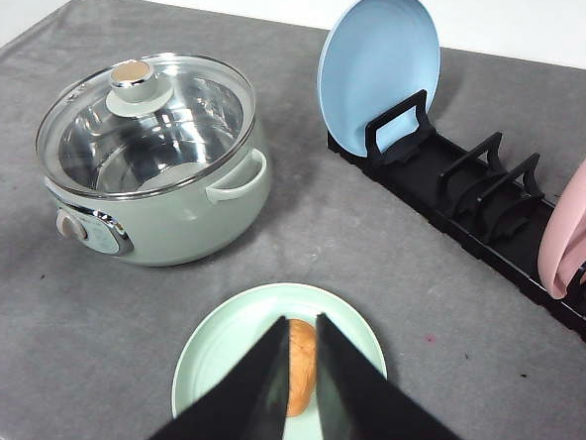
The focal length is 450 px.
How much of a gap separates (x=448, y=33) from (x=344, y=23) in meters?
0.335

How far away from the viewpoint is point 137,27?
90.9cm

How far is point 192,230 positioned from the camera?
476 millimetres

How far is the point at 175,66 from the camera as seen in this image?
0.558 meters

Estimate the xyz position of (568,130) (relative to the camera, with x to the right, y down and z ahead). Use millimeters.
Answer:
(386, -126, 624)

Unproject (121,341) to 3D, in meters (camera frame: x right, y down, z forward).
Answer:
(-0.183, 0.130, 0.483)

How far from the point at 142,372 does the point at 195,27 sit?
0.686 m

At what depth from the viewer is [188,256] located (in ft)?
1.663

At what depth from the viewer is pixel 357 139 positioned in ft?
1.941

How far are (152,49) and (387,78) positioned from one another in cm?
48.6

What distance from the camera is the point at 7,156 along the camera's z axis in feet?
2.265

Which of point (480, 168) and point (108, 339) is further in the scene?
point (480, 168)

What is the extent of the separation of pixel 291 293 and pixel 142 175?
262 millimetres

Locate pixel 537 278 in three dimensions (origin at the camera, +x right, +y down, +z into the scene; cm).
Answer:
(25.4, 6.1, 46.1)

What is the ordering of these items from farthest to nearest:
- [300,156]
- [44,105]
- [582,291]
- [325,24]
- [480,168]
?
[325,24]
[44,105]
[300,156]
[480,168]
[582,291]

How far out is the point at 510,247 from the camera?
507 mm

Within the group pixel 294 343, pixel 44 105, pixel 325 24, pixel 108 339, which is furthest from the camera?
pixel 325 24

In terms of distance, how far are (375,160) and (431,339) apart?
0.786 feet

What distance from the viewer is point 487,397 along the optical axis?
16.34 inches

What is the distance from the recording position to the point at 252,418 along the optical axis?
0.067 meters

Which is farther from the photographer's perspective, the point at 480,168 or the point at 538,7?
the point at 538,7

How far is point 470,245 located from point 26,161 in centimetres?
63.4

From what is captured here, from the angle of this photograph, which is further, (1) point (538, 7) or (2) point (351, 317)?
(1) point (538, 7)
